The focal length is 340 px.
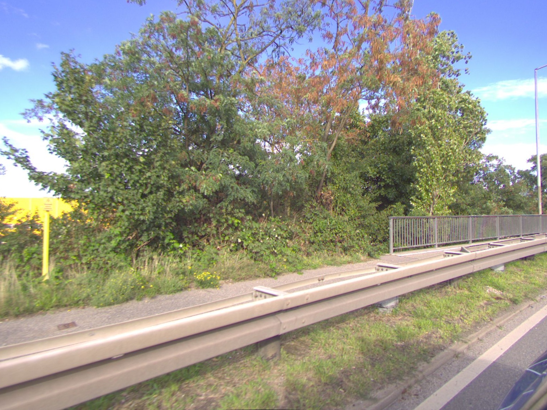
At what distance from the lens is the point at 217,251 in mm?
7369

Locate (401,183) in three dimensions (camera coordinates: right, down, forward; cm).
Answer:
(598, -97, 1605)

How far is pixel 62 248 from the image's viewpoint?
6.29 meters

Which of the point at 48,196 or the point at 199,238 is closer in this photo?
the point at 48,196

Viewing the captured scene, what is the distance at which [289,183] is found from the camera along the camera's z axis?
341 inches

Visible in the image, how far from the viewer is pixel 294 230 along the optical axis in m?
8.82

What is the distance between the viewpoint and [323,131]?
11074 mm

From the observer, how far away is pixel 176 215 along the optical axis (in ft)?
24.7

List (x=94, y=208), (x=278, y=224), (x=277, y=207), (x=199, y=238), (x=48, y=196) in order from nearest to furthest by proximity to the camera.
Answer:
(x=48, y=196)
(x=94, y=208)
(x=199, y=238)
(x=278, y=224)
(x=277, y=207)

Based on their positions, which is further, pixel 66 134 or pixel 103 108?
pixel 66 134

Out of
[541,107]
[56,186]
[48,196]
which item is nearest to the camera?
[48,196]

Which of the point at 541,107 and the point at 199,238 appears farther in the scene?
the point at 541,107

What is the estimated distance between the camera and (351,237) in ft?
32.2

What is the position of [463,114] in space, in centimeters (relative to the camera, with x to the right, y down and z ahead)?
(702, -320, 1272)

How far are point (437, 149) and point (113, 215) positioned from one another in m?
10.5

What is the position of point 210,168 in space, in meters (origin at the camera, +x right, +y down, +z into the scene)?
(-1.43, -0.79, 7.62)

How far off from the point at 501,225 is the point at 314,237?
9.55 meters

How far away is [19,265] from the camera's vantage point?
5501mm

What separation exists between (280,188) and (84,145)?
13.7 ft

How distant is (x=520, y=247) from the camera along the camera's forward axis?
266 inches

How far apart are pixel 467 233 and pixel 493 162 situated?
7.89 m

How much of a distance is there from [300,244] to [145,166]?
456 centimetres

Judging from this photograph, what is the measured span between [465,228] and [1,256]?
13.2 m
